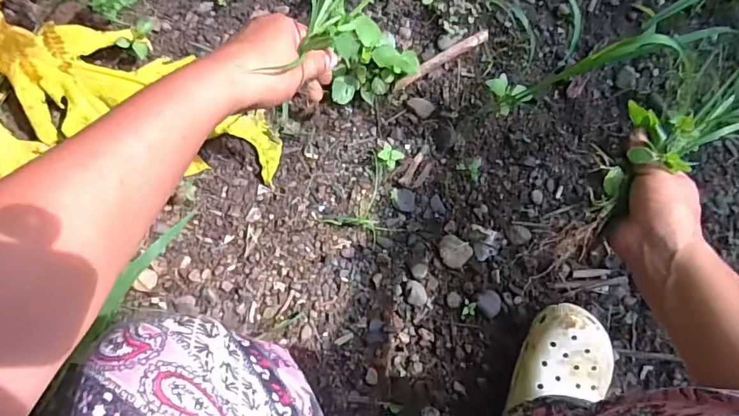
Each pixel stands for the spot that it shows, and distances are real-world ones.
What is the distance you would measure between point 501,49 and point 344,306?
40.2 centimetres

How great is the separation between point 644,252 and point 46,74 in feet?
2.081

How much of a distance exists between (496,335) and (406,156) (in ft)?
0.836

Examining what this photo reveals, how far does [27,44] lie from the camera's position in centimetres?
53.5

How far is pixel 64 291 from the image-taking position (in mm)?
210

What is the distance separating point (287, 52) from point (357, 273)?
0.323m

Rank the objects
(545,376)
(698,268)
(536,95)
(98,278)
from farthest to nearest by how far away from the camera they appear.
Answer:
1. (536,95)
2. (545,376)
3. (698,268)
4. (98,278)

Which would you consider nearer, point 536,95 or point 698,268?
point 698,268

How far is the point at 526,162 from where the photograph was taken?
642 millimetres

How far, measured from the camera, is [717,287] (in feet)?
1.077

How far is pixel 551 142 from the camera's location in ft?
2.136

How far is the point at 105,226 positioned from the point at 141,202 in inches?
1.11

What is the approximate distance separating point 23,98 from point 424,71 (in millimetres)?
477

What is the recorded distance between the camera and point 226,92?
0.975 feet

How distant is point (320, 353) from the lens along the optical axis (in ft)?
1.884

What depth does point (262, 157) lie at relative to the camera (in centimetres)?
58.3

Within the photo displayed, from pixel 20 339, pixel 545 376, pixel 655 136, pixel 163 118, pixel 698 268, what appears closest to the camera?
pixel 20 339

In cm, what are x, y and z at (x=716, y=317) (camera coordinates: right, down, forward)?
(24.0, 7.5, 32.4)

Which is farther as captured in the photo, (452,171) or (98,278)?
(452,171)

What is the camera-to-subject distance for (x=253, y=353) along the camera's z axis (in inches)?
11.86

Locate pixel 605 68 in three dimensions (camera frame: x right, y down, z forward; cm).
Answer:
(33.9, -20.0, 67.4)

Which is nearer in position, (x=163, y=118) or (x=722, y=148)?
(x=163, y=118)

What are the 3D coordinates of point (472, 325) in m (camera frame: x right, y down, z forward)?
(0.132, 0.151, 0.601)
